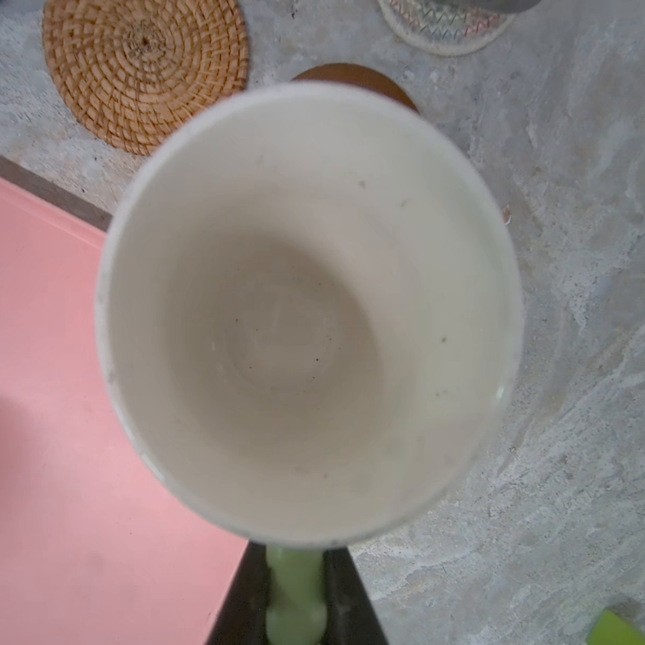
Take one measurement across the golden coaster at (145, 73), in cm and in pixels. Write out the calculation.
Physical size ≈ 10.4 cm
Opposite edges: (51, 78), (247, 78)
Size in the image = 247 − 51 = 196 px
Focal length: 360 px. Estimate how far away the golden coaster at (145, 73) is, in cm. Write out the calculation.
Depth = focal length × physical size / size in the image = 360 × 10.4 / 196 = 19.1 cm
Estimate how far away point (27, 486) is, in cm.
21.2
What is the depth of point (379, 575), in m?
0.249
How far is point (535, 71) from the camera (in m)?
0.231
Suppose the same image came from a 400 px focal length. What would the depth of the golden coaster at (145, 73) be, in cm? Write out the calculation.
Depth = focal length × physical size / size in the image = 400 × 10.4 / 196 = 21.2 cm
